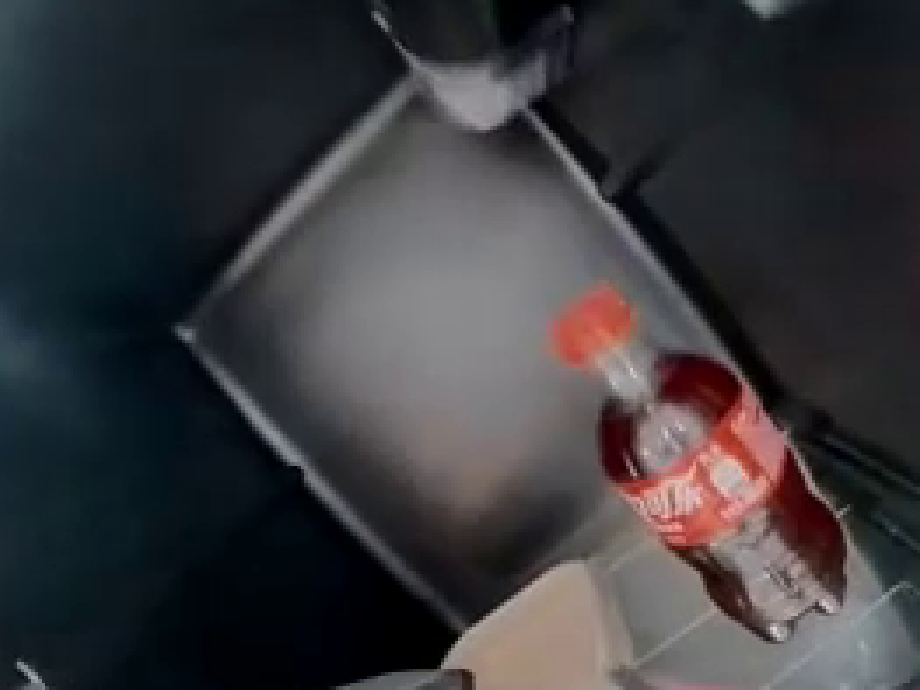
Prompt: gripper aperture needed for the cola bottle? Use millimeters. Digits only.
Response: 61

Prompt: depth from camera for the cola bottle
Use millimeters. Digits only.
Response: 178

